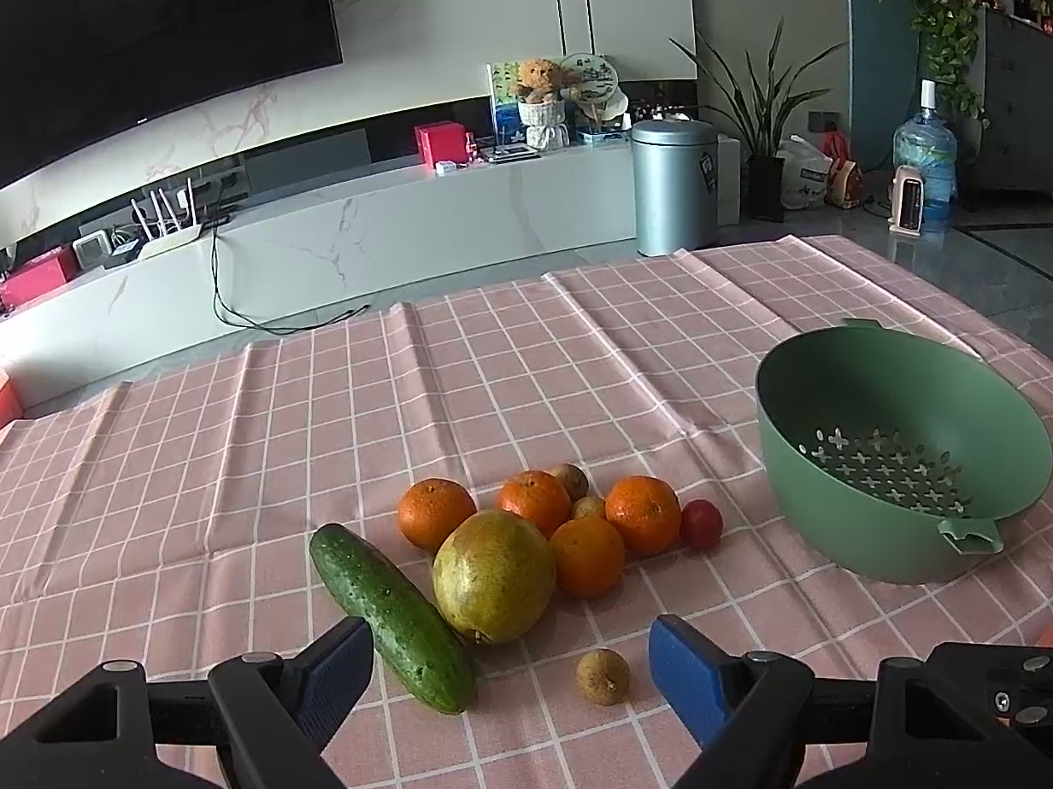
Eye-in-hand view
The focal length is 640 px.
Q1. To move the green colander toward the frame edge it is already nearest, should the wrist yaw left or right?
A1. left

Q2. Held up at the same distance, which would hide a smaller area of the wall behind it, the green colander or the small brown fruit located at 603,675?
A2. the small brown fruit

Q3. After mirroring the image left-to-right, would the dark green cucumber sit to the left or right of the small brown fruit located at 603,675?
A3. right

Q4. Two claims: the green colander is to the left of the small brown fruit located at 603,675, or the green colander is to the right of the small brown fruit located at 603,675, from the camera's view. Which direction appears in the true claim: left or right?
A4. right

